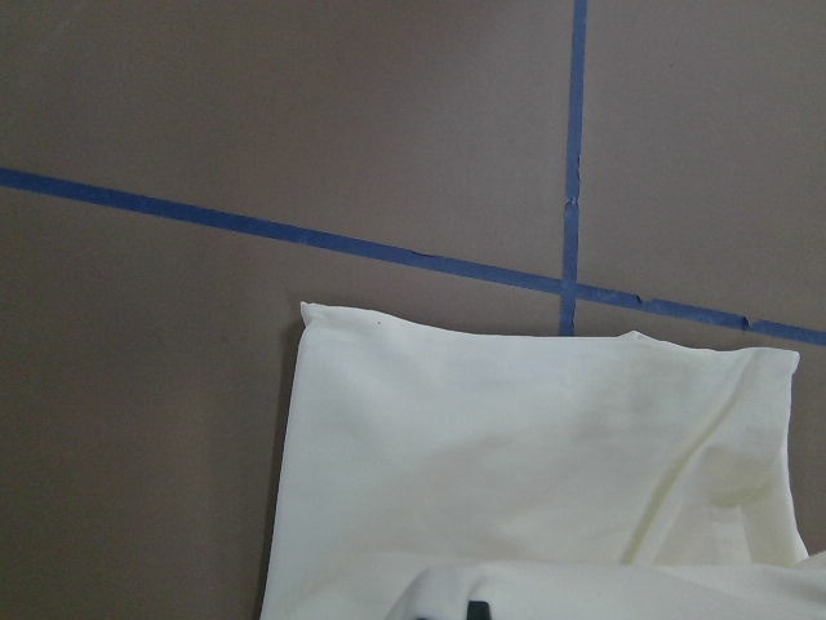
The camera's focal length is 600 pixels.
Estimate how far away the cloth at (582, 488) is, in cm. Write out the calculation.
Physical span ≈ 30.9 cm
Opposite edges: (282, 461), (791, 507)
Span in the image = sqrt((791 - 282)^2 + (507 - 461)^2) = 511 px
Depth = focal length * physical span / span in the image = 600 * 30.9 / 511 = 36.3 cm
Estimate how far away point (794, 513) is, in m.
0.373
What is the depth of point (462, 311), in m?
0.360
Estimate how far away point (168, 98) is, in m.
0.356
